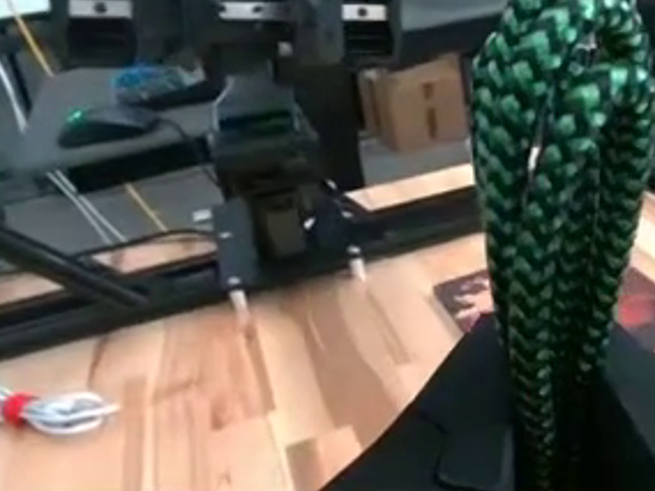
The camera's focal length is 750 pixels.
- depth of pixel (413, 102): 338.0 cm
- pixel (56, 125) observed depth: 106.8 cm
- measured depth of pixel (633, 388): 7.4 cm
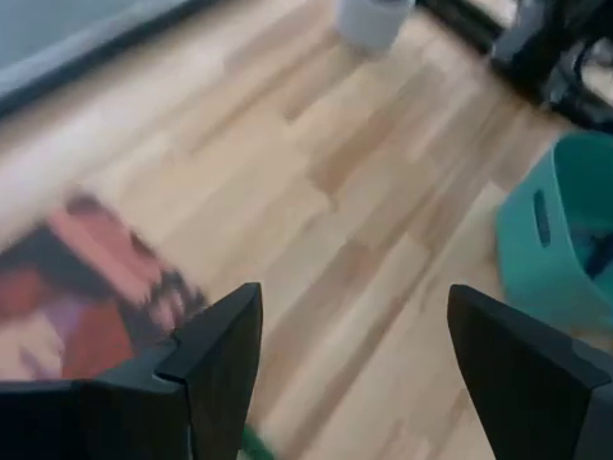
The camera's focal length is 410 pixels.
- depth of pixel (201, 67): 49.1 cm
- pixel (503, 92) observed depth: 59.8 cm
- measured depth of pixel (476, 317): 8.7 cm
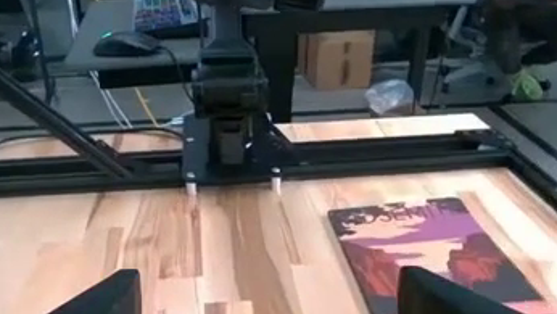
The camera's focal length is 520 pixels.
- depth of pixel (337, 108): 309.0 cm
- pixel (379, 73) observed depth: 352.6 cm
- measured depth of pixel (301, 4): 43.0 cm
